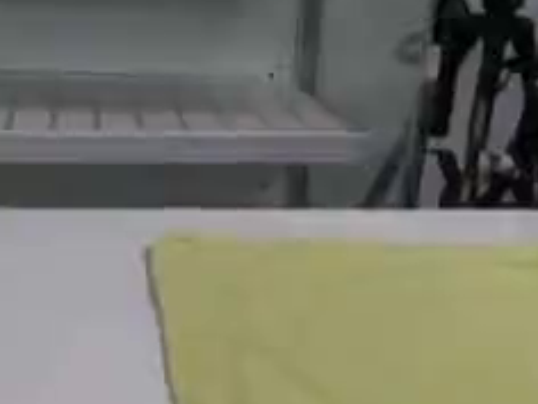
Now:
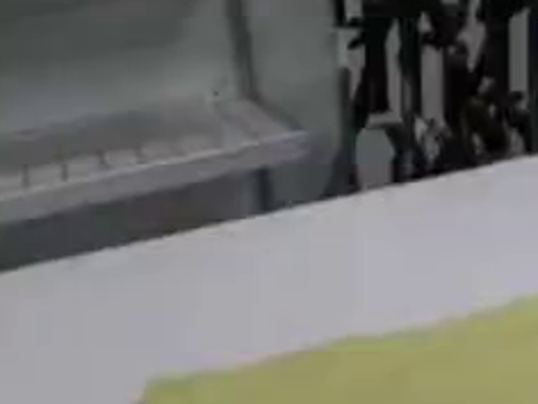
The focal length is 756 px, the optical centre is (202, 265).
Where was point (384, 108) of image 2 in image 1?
[443, 133]
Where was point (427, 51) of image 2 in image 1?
[509, 80]
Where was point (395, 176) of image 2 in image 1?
[442, 203]
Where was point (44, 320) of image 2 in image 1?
[59, 280]
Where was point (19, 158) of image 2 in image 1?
[49, 97]
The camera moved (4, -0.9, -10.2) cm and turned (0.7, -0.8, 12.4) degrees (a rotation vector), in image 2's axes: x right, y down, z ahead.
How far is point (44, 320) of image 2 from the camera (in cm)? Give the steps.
In image 1: (59, 280)
Lens distortion: small
Without the rotation = (59, 280) rotated by (-0.7, 0.8, -12.4) degrees = (77, 318)
Shift in x = 77 - 44 = 33 px
Pixels from centre = 77 - 202 = -125 px
Depth = (focal length * move right - pixels from centre * move ahead) / shift = (756 * 4 - (-125) * (-10.2)) / 33 = (3024 - 1275) / 33 = 1749 / 33 = 53.0 cm
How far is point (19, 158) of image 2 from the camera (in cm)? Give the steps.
In image 1: (49, 97)
Lens distortion: small
Without the rotation = (49, 97) rotated by (-0.7, 0.8, -12.4) degrees = (29, 142)
Shift in y = 142 - 158 = -16 px
Pixels from centre = 142 - 265 = -123 px
Depth = (focal length * move down - pixels from centre * move ahead) / shift = (756 * (-0.9) - (-123) * (-10.2)) / (-16) = (-680.4 - 1254.6) / (-16) = -1935 / (-16) = 120.9 cm
